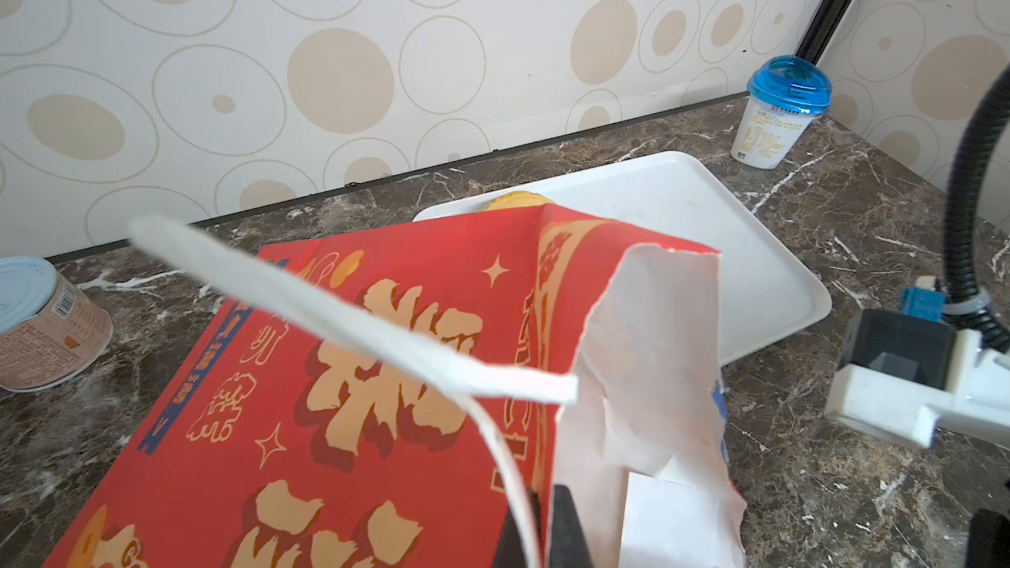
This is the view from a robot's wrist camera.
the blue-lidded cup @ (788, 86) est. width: 8.8 cm.
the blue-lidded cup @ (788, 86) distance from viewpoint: 50.8 cm.
